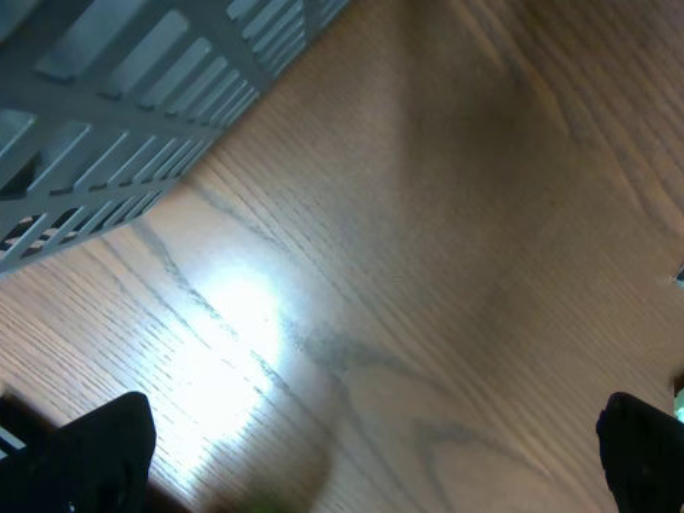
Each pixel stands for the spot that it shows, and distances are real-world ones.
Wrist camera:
pixel (x=604, y=180) ↔ pixel (x=455, y=422) distance = 0.195 m
straight-line distance pixel (x=475, y=167) to pixel (x=364, y=311) = 0.120 m
pixel (x=382, y=476) distance from lens = 0.330 m
measured distance pixel (x=542, y=428) to pixel (x=382, y=476) = 0.120 m
measured depth of pixel (x=475, y=167) = 0.297 m
